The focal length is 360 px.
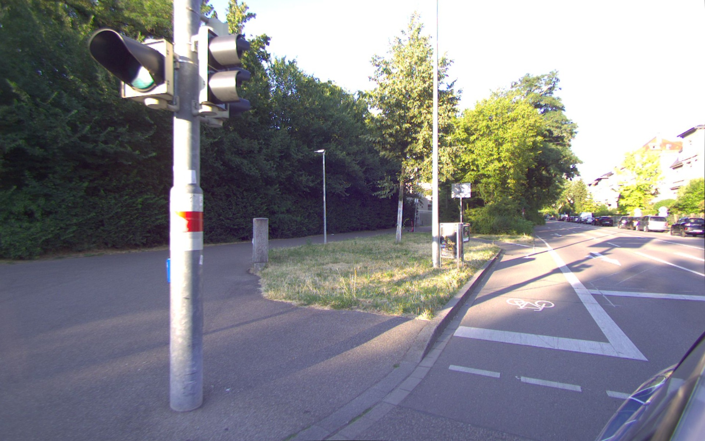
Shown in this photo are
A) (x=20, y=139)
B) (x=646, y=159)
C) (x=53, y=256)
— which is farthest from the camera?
(x=646, y=159)

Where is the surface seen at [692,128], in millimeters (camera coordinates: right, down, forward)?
(50464, -12403, 53363)

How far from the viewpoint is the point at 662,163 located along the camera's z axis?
65.6m

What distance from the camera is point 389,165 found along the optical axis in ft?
109

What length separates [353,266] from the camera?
30.7 ft

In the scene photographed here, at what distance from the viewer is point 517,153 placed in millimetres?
30278

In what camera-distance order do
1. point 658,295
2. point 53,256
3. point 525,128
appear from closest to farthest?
point 658,295 < point 53,256 < point 525,128

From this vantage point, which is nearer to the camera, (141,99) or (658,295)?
(141,99)

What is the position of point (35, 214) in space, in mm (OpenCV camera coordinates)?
(-10028, -72, 11687)

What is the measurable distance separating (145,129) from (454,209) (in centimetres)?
3195

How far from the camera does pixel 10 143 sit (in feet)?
34.4

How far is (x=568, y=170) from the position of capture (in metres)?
41.7

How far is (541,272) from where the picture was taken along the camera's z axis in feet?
32.8

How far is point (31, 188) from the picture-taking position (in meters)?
11.4

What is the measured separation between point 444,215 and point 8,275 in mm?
35151

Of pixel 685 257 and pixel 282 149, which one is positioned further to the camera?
pixel 282 149

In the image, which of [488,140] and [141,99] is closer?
[141,99]

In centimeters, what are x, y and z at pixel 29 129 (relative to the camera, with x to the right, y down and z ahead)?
(-975, -256, 1117)

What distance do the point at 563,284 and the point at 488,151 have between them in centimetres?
2363

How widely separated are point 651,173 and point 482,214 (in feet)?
190

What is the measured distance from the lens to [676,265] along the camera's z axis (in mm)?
10896

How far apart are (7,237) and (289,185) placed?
14.2m

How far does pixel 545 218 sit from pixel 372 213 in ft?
156
